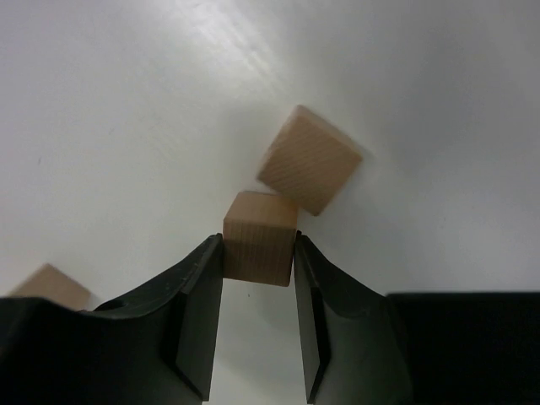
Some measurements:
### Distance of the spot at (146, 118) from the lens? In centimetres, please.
Its depth is about 15.1 cm.

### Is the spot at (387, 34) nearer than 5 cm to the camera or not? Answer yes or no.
no

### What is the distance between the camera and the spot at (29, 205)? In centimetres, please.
About 17.5 cm.

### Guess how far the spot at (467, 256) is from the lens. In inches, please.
I'd estimate 6.5 in.

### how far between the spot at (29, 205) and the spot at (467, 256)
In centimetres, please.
approx 23.0 cm

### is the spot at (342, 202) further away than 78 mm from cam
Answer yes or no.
yes

